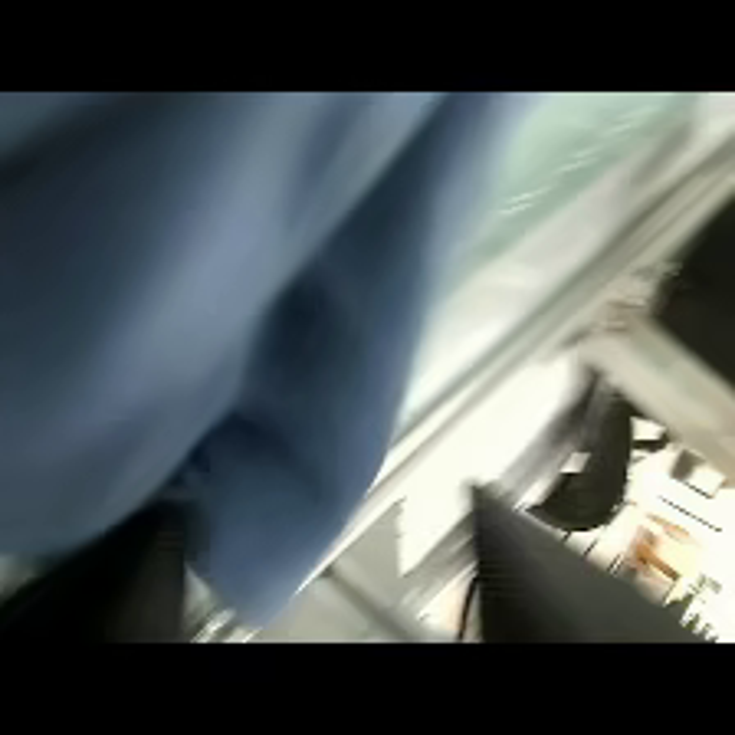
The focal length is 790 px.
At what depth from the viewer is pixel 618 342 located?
41.8 centimetres

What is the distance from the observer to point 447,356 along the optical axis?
0.961 feet

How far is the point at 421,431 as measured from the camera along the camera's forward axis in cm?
30.8

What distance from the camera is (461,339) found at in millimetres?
294

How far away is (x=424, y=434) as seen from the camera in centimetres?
31.2

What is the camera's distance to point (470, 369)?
31.5 centimetres

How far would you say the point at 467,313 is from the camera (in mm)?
287

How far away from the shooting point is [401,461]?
0.31m
